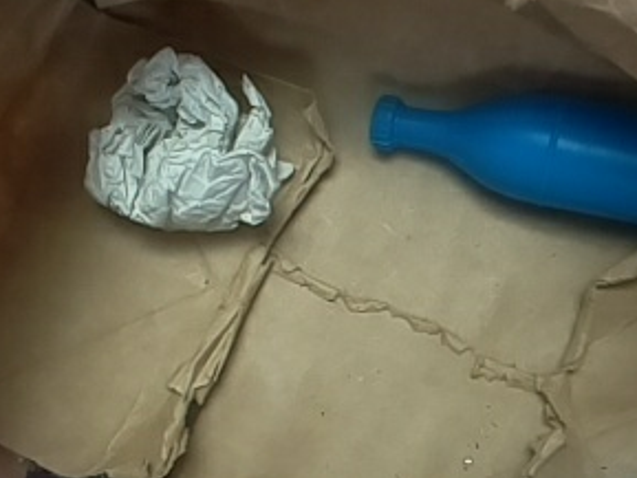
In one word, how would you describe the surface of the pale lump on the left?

Crumpled

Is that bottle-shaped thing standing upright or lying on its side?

It is lying on its side.

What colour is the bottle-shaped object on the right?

Bright blue

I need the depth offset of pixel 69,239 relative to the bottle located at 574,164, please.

I'd say 3.4 cm.

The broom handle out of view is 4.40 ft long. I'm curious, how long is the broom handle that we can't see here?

The broom handle is 4.40 ft long.

